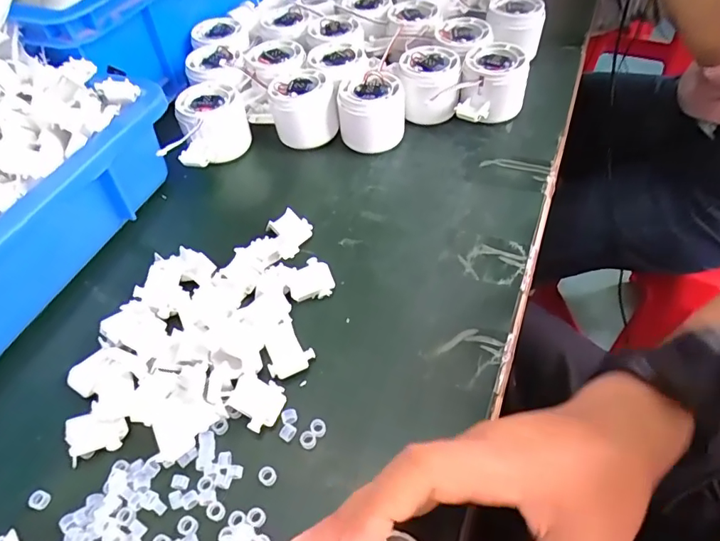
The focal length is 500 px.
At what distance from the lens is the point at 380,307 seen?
34.2 centimetres

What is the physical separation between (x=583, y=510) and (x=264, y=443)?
0.166 m

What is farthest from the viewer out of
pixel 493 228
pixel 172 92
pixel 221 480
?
pixel 172 92

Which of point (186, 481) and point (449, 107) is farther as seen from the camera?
point (449, 107)

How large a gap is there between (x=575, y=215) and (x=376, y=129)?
447 millimetres

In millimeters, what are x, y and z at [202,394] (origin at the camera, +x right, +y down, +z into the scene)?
(-93, 73, 293)

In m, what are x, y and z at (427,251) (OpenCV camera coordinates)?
(0.051, -0.014, 0.371)

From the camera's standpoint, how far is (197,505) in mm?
265

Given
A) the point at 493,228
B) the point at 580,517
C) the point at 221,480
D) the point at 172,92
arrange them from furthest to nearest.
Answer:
the point at 172,92 → the point at 493,228 → the point at 221,480 → the point at 580,517

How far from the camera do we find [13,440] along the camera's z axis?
0.300 m

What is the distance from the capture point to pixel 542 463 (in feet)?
0.680

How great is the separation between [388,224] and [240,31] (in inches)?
10.86

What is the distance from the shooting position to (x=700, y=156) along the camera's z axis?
0.667 m

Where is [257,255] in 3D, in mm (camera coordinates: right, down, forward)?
(-74, -11, 360)

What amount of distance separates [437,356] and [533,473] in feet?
0.382

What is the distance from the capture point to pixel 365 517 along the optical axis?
0.185m

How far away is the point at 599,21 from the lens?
143.9 centimetres

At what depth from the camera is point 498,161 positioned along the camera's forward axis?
0.430 metres

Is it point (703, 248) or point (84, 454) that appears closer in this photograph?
point (84, 454)

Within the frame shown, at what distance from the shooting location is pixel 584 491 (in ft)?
0.687

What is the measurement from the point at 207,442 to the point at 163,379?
5.3 cm

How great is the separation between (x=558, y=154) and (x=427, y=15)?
200 millimetres
